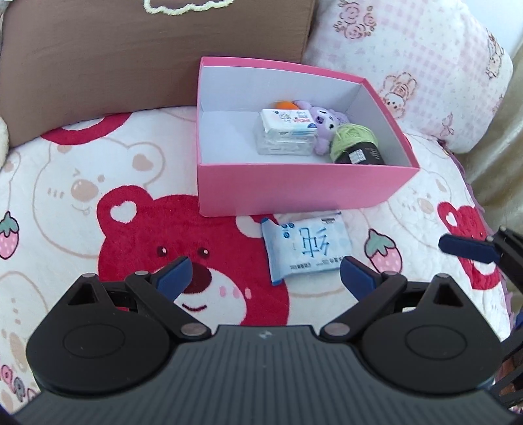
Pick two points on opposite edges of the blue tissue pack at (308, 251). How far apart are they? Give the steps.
Real span ≈ 6.9 cm
Edge pixels: (302, 219), (313, 272)
Apparent span = √((313 − 302)² + (272 − 219)²) = 54 px
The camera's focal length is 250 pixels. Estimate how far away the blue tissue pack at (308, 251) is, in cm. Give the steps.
Depth = focal length × real span ÷ apparent span = 250 × 6.9 ÷ 54 = 31.9 cm
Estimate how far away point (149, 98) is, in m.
0.348
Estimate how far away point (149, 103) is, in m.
0.357
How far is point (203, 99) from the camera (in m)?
0.372
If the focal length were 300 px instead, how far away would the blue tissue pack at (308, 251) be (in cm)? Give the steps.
Depth = focal length × real span ÷ apparent span = 300 × 6.9 ÷ 54 = 38.3 cm
